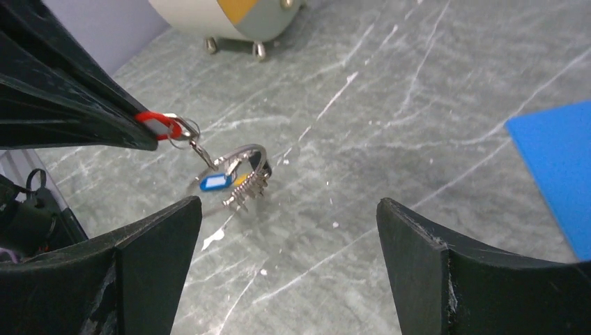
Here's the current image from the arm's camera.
Subtracting the depth of the spot at pixel (31, 73) from that of the spot at pixel (224, 128) gives 35.1 centimetres.
The depth at the spot at pixel (343, 67) is 46.4 centimetres.
Measured point to point, the spot at pixel (290, 216) and the spot at pixel (224, 128) are 19.3 centimetres apart.
From the spot at pixel (273, 258) to the spot at pixel (31, 73) it is 27.1 centimetres.
The estimated distance from the spot at pixel (343, 67) to the spot at pixel (506, 90) is 21.7 centimetres.
Weighing the spot at pixel (290, 216) against the spot at pixel (464, 311) for camera distance, the nearer is the spot at pixel (464, 311).
The distance between the lens and the spot at pixel (506, 90) is 36.3 centimetres.
From the lens, the spot at pixel (273, 258) is about 33.7 centimetres away.
